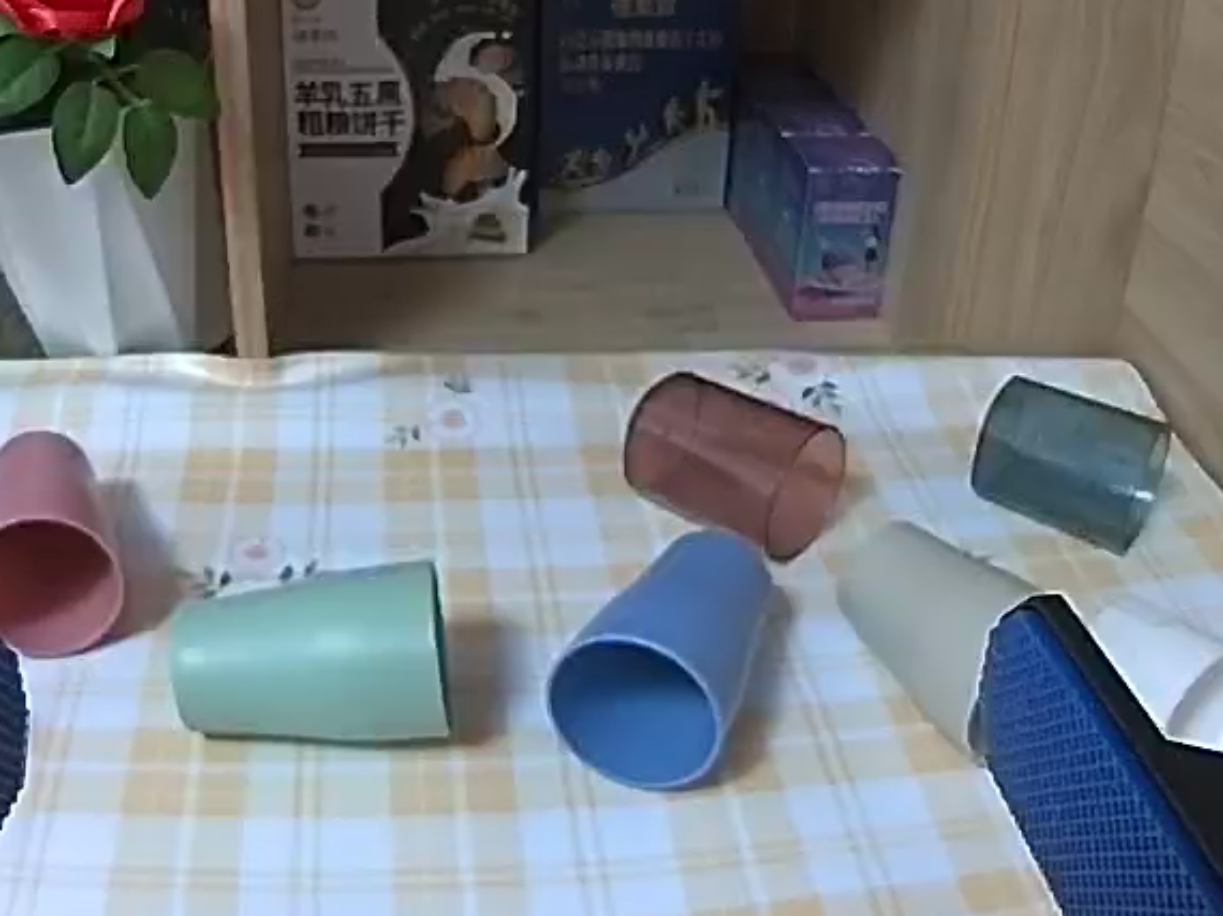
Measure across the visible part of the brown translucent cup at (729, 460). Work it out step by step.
Actual span ~ 11.5 cm
Edges: (632, 418), (844, 511)
Span in the image = sqrt((844 - 632)**2 + (511 - 418)**2) = 232 px
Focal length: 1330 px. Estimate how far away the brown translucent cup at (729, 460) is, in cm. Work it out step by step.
Depth = focal length * actual span / span in the image = 1330 * 11.5 / 232 = 65.9 cm
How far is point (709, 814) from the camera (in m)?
0.475
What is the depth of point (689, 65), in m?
0.985
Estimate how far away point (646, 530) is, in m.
0.639
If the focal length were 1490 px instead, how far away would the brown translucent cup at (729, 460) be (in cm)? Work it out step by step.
Depth = focal length * actual span / span in the image = 1490 * 11.5 / 232 = 73.9 cm
